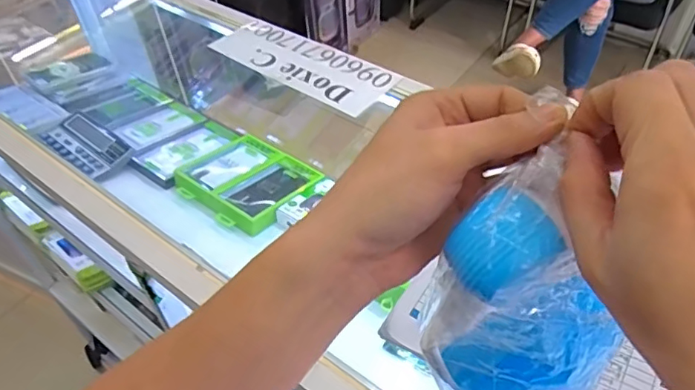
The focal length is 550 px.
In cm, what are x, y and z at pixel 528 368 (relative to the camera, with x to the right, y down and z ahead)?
(9.9, 9.5, 30.2)

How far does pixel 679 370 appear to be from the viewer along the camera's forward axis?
0.190 meters

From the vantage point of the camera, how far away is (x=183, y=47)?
1261mm

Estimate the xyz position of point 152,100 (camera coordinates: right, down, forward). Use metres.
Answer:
(-0.421, -0.204, 1.190)

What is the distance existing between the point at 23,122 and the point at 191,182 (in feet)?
1.175

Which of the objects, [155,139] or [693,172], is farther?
[155,139]

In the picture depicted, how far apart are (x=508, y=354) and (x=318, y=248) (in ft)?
0.413

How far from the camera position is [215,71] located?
4.312 feet

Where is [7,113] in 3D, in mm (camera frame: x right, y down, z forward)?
(-646, -154, 1046)

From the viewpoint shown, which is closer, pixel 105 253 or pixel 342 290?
pixel 342 290

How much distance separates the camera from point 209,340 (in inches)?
11.06

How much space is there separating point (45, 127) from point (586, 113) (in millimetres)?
1049

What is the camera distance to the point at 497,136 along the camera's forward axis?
24.1 centimetres

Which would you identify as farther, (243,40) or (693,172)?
(243,40)

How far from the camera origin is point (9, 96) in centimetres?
112.6

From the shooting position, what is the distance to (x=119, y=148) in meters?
0.998

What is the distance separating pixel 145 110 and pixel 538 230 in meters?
1.077

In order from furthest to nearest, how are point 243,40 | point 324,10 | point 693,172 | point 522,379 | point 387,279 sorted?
1. point 324,10
2. point 243,40
3. point 522,379
4. point 387,279
5. point 693,172

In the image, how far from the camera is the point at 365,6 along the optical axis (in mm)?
2780

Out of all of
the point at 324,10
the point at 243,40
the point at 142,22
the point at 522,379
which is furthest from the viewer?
the point at 324,10

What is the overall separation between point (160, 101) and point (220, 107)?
0.133m

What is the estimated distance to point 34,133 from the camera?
101.3cm

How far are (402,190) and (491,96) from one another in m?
0.077
